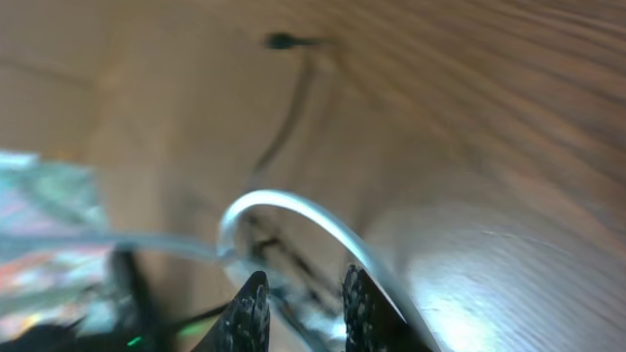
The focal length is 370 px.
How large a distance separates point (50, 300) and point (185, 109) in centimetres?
91.9

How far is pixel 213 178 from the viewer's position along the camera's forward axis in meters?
0.420

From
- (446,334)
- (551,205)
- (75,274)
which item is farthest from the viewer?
(75,274)

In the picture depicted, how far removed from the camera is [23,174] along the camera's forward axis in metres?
0.803

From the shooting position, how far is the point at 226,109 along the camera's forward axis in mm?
412

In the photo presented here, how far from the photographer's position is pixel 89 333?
1.360 feet

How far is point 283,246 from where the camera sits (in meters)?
0.325

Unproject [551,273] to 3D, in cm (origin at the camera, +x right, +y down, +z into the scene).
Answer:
(11.8, 4.9, 18.6)

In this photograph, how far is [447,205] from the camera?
225 mm

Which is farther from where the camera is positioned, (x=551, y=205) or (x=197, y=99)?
(x=197, y=99)

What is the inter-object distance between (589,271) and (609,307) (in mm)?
16

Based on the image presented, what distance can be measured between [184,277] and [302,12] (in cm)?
33.4

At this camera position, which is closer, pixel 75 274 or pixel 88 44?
pixel 88 44

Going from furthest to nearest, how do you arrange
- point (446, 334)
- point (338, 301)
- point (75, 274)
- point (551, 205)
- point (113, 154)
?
point (75, 274) > point (113, 154) > point (338, 301) > point (446, 334) > point (551, 205)

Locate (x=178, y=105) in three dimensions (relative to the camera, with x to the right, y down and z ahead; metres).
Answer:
(-0.190, -0.100, 0.505)

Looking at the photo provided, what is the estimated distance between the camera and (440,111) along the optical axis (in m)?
0.233

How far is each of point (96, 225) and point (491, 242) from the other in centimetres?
104.3

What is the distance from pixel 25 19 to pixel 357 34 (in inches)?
27.49

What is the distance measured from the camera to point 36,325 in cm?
39.9

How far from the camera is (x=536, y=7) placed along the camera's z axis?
0.201 meters

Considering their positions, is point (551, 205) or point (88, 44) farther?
point (88, 44)

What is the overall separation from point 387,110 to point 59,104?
0.790 metres

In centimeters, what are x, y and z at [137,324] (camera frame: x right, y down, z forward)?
(-22.9, 19.4, 46.7)
